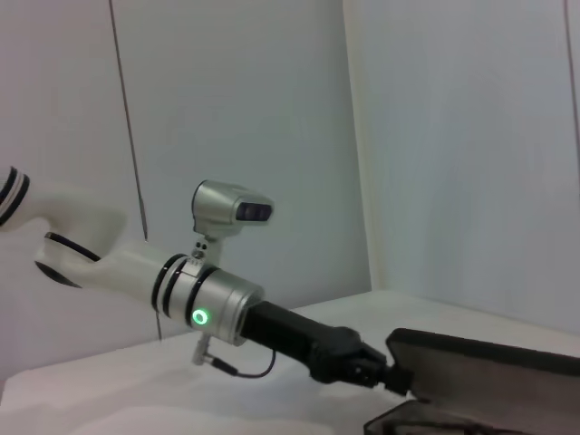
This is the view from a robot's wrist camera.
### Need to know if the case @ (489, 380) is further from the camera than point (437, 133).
no

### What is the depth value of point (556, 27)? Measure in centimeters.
It's about 59.6 centimeters away.

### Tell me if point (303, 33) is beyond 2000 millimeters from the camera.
no

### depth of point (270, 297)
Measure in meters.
That's 0.914 meters.

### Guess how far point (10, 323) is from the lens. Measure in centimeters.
73.7 centimeters, roughly.

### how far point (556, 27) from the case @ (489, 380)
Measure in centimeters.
Approximately 40.6 centimeters.

